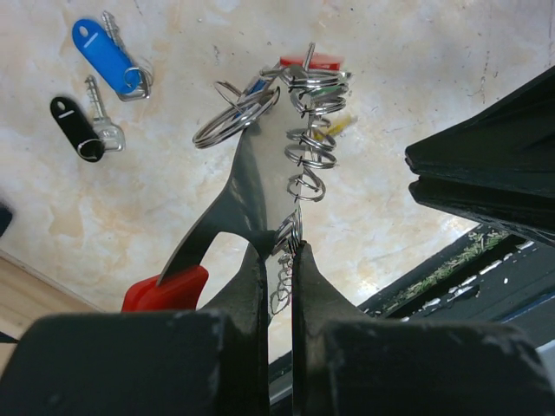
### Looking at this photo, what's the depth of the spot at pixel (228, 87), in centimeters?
Around 22.0 centimeters

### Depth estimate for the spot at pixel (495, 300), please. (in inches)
Around 11.9 inches

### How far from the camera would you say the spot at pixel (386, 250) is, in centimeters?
Around 28.4 centimeters

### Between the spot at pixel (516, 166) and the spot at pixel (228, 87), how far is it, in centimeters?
Around 17.0 centimeters

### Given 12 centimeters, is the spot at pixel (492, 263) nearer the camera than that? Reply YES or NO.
NO

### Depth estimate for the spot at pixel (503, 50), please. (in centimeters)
Around 20.6 centimeters

